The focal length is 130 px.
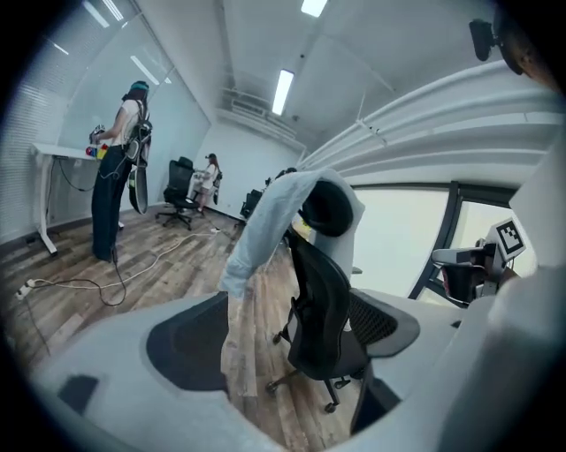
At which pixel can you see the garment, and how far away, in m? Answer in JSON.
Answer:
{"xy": [270, 221], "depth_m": 0.266}

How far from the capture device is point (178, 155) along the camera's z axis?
2372 millimetres

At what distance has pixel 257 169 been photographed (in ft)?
12.163

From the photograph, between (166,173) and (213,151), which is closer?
(166,173)

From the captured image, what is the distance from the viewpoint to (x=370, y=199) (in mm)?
1796

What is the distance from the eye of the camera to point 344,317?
9.46 inches

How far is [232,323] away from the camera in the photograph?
2.739 feet

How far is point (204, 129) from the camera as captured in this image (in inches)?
112.34

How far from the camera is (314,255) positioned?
293 millimetres

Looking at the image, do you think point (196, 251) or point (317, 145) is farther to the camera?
point (317, 145)

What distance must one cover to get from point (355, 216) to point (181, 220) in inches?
107.02

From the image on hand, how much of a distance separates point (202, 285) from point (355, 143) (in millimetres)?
2269

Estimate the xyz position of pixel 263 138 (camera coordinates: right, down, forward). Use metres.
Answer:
(-0.692, -2.638, 3.578)

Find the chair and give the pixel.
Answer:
[323, 309]

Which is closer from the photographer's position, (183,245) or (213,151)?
(183,245)

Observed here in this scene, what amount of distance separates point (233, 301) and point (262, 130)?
160.84 inches

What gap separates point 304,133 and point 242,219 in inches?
121.94

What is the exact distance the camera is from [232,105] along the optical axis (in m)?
2.645

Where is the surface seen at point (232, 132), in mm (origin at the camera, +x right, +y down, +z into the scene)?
(-1622, -2751, 3331)
